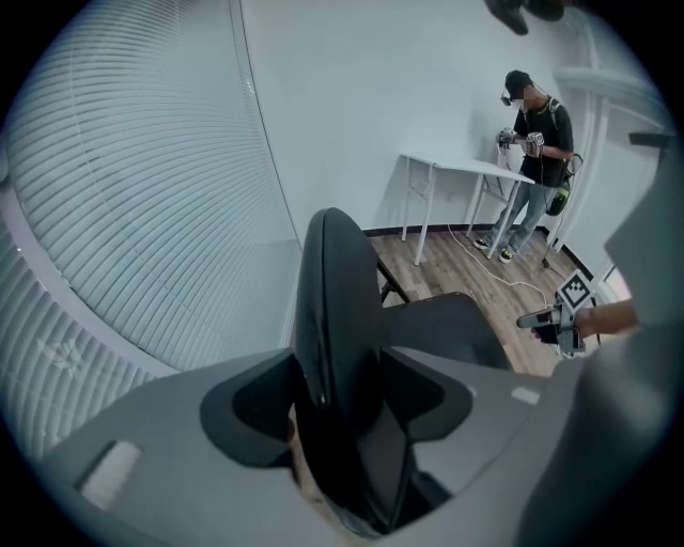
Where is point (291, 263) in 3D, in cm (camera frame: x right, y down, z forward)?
(-32.3, -6.1, 104.6)

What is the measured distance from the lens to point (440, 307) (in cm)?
48.5

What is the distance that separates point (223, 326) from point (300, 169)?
3.801 ft

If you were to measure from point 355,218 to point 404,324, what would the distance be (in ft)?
3.677

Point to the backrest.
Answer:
(331,287)

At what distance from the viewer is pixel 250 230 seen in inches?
23.23

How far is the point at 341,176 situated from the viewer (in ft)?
3.709

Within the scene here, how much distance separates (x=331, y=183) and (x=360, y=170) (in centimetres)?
24.3

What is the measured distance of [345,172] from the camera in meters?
1.108

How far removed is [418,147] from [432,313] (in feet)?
3.897

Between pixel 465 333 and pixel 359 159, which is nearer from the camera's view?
pixel 465 333

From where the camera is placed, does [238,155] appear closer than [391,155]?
Yes

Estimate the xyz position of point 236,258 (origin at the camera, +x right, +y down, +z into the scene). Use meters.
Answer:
(-0.356, -0.050, 0.501)

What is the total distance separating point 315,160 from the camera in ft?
3.418

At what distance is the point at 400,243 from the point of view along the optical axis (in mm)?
1393

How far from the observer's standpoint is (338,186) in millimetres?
1185

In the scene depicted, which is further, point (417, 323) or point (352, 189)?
point (352, 189)

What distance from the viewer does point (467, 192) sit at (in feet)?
3.696
